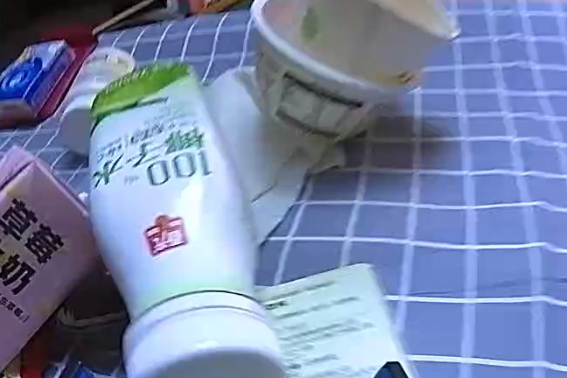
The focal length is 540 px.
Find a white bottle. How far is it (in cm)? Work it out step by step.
Pixel: (171, 213)
Edges: (108, 265), (253, 233)
Size in the image = √((253 - 108)² + (265 - 233)²) = 148 px
True size ≈ 4.4 cm
Depth = focal length · true size / size in the image = 540 · 4.4 / 148 = 16.1 cm
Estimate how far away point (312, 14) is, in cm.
23.6
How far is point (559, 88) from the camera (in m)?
0.267
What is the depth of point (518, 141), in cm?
24.6
